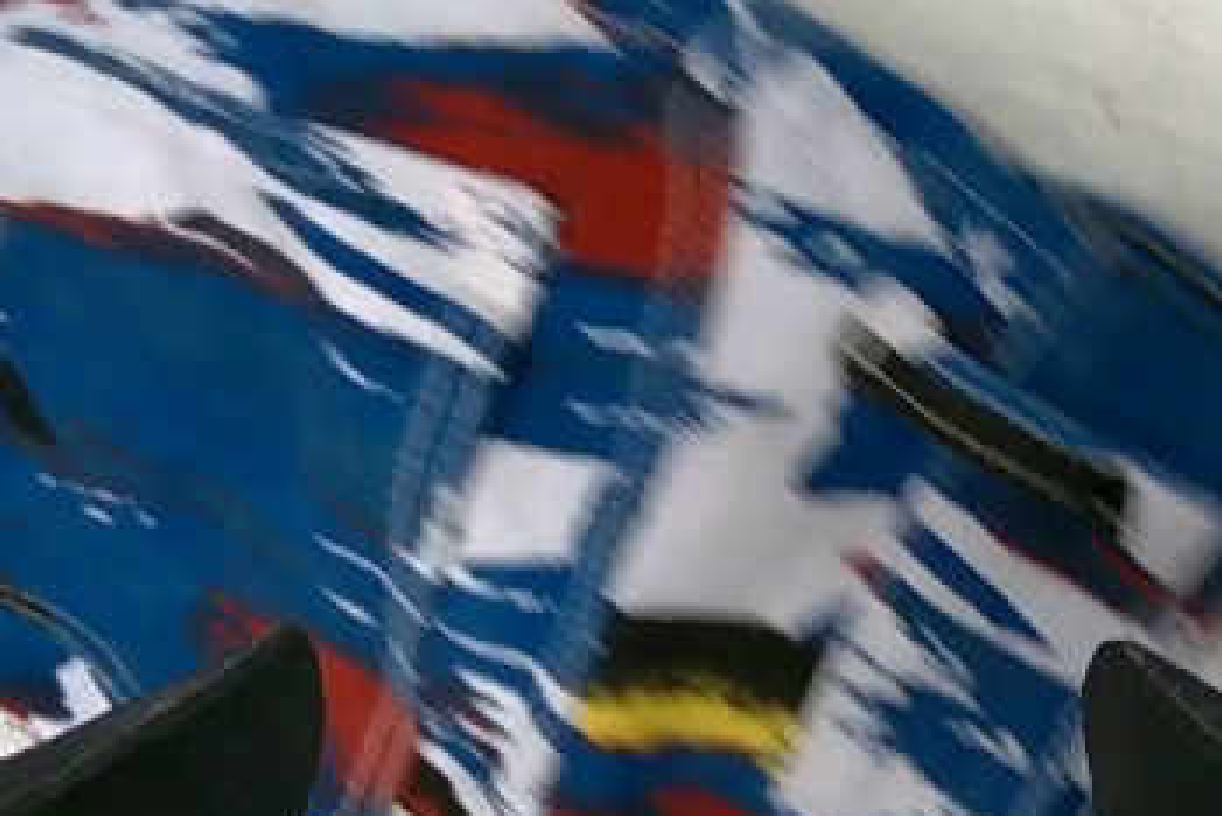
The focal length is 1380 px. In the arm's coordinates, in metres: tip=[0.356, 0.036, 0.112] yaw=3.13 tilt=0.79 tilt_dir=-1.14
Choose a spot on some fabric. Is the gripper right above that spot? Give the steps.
Fabric: at (411, 201)
Going straight down, the gripper lands at: (897, 549)
Gap right in the image ≈ -0.085 m
Gap up in the image ≈ 0.053 m
Image right, in the arm's axes = (cos(yaw), sin(yaw)) = (cos(3.13), sin(3.13)) = (-1.000, 0.012)
Image up, in the arm's axes = (-sin(yaw), cos(yaw)) = (-0.012, -1.000)
Move = gap right × image right + gap up × image up = -0.085 × (-1.000, 0.012) + 0.053 × (-0.012, -1.000) = (0.084, -0.054) m
Target = tip + move = (0.356, 0.036) + (0.084, -0.054) = (0.440, -0.018) m
Distance to move = √(0.084² + (-0.054)²) = 0.100 m
Lined up (within 0.02 m)? 0.100 ≥ 0.02, so no
